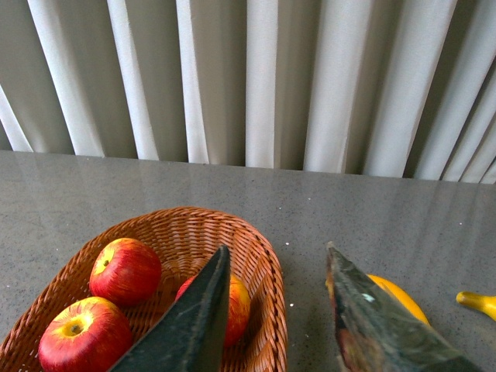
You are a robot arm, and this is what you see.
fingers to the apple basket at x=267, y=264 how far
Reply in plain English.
Distance from the fingertips to the apple basket at x=267, y=264: 243 millimetres.
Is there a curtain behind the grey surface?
Yes, a pale curtain hangs behind it.
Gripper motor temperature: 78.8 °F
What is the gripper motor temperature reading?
78.8 °F
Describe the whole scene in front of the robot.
A brown woven basket holding red and yellow apples sits on a grey surface at the lower left. Two dark gripper fingers reach in from the bottom, and yellow objects lie on the surface to the right. A pale pleated curtain hangs across the background.
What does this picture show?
It shows a robot gripper over a grey surface with a container of fruit on the left and some yellow items on the right.
